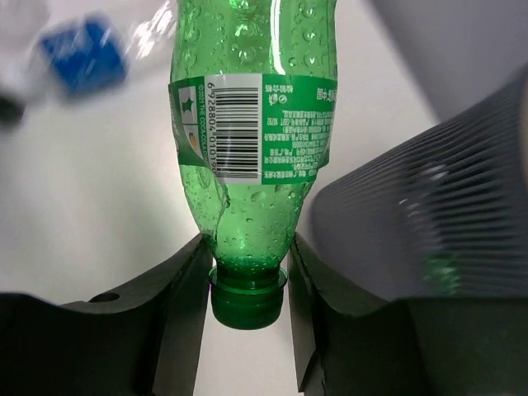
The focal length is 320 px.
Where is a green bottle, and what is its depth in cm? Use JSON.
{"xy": [253, 86], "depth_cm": 8.5}
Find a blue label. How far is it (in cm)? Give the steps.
Location: (85, 55)
Endpoints: (54, 70), (118, 44)
Span in the image = √((118 - 54)² + (70 - 44)²) = 69 px
Physical span ≈ 7.0 cm
Distance = focal length × physical span / span in the image = 320 × 7.0 / 69 = 32.5 cm
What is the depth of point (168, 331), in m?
0.08
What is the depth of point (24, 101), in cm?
35.9
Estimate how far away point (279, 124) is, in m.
0.09
